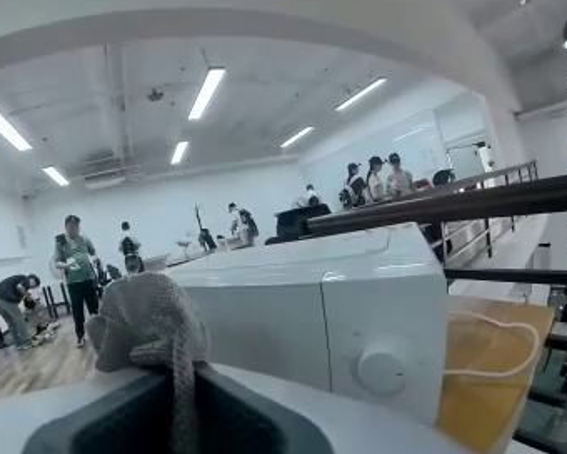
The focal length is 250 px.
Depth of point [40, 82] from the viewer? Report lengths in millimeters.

1943

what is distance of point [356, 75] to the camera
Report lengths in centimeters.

509.2

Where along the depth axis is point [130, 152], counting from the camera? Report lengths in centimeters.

496.3

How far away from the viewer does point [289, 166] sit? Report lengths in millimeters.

6436

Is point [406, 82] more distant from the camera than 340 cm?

Yes

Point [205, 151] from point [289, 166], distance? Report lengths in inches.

82.0

